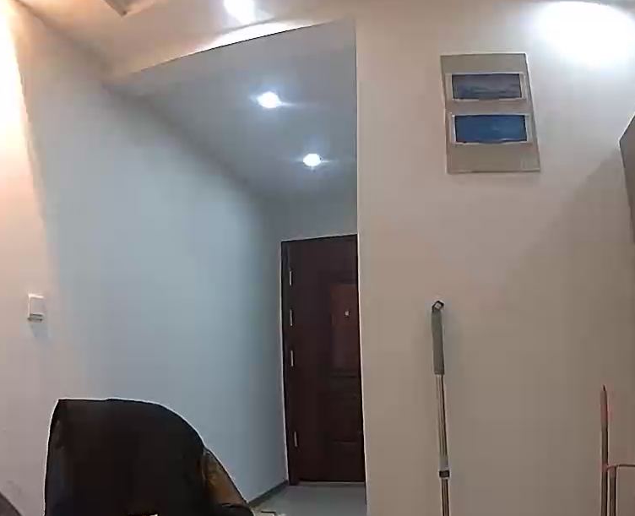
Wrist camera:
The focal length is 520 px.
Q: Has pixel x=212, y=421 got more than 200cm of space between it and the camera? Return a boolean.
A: True
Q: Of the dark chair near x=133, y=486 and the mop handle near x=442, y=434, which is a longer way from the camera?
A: The mop handle.
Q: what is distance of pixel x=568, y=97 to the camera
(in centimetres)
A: 169.7cm.
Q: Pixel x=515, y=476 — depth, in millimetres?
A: 1440mm.
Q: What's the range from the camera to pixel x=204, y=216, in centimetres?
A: 339.0cm.
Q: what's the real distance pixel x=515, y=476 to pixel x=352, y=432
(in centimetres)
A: 282.9cm.
